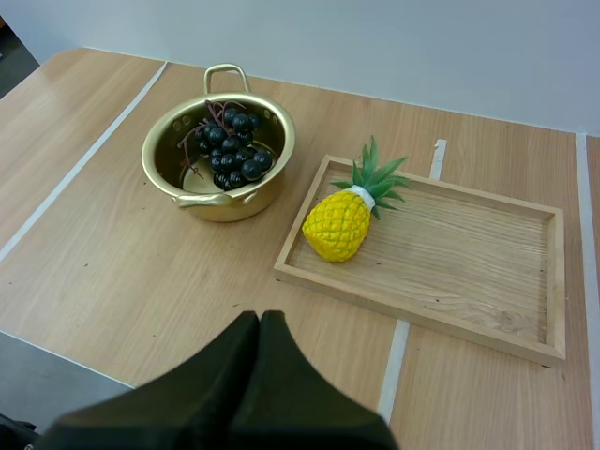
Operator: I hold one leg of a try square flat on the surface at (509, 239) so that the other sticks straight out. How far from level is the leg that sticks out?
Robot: About 89 deg
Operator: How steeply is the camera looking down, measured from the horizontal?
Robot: About 57 deg
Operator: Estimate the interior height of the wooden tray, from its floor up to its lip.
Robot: About 1.6 cm
